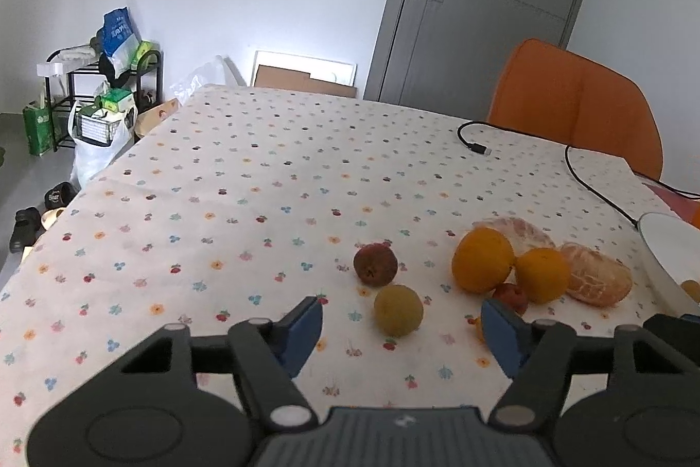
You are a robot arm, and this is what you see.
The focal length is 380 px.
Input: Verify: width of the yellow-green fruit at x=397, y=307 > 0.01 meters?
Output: Yes.
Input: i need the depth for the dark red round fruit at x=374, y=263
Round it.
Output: About 0.22 meters.
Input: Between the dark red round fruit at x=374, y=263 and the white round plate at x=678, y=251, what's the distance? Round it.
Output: About 0.35 meters.
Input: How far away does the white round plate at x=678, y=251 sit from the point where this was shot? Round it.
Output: About 0.35 meters.
